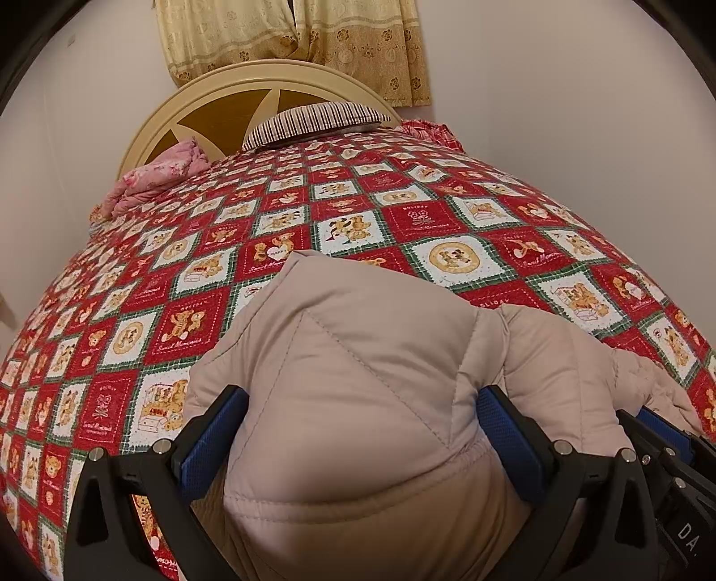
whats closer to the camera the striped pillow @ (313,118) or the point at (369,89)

striped pillow @ (313,118)

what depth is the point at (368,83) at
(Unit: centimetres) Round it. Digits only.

118

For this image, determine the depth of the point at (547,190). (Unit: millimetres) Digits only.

1135

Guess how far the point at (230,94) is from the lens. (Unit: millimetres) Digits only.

1016

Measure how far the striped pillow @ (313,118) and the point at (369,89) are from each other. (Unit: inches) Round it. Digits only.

20

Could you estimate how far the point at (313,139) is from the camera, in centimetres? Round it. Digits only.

104

